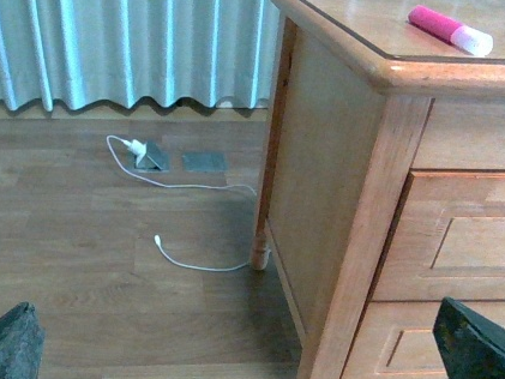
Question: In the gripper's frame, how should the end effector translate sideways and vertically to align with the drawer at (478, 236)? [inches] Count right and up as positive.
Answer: [10.8, -6.6]

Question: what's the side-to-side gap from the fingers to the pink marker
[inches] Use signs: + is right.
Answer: 8.2

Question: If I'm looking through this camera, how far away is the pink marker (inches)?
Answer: 15.1

